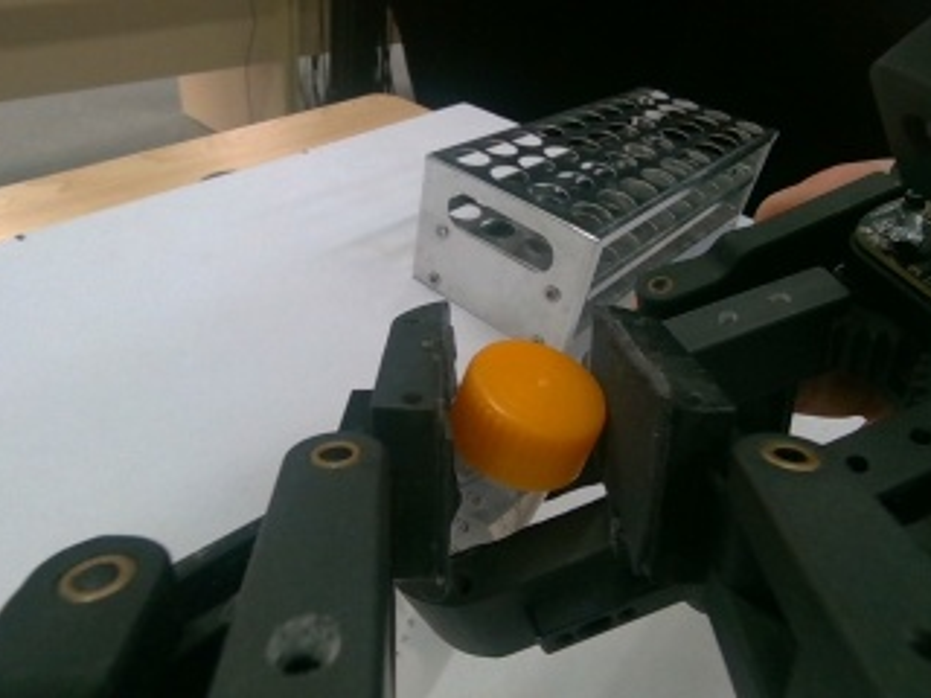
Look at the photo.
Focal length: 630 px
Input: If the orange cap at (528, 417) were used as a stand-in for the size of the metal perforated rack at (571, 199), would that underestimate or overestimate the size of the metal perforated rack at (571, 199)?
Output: underestimate
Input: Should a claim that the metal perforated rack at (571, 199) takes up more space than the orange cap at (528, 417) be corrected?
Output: no
